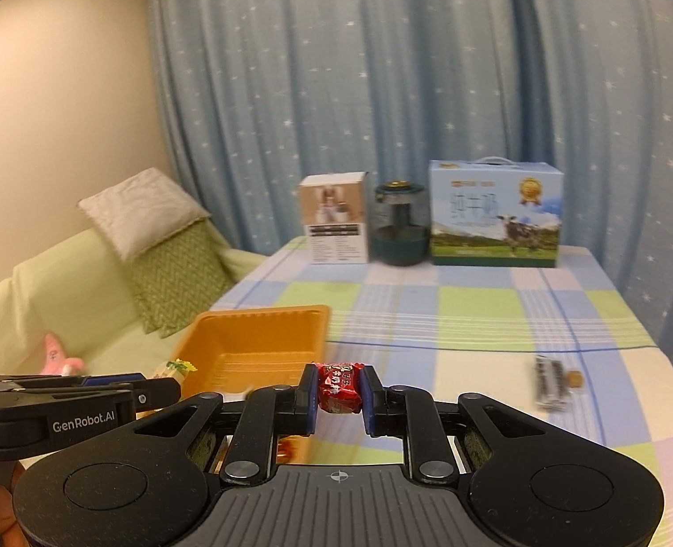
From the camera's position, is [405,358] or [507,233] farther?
[507,233]

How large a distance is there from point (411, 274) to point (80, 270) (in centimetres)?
121.0

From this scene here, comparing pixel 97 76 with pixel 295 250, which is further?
pixel 97 76

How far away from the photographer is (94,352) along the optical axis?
1.087m

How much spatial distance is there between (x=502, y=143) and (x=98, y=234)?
1.428 m

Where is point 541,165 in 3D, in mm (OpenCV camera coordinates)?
(440, -240, 592)

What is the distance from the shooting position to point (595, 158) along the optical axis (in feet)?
1.951

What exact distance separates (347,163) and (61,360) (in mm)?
1278

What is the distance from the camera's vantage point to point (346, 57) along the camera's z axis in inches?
33.25

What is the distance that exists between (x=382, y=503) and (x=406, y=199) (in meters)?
0.636

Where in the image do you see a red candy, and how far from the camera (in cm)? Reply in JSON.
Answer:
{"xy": [339, 386], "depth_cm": 12.2}

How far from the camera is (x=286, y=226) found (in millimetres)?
1383

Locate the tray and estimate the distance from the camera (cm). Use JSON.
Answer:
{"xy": [255, 333], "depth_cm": 48.6}

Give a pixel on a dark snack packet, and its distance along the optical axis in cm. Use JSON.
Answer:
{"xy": [550, 381], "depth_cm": 32.6}

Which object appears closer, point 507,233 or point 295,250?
point 507,233

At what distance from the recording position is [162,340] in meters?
1.140

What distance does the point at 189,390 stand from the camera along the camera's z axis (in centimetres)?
40.2

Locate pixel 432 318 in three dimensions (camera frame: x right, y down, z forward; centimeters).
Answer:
(15.3, 7.1, 51.5)

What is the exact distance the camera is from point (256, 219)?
4.631 feet

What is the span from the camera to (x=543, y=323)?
0.450 meters
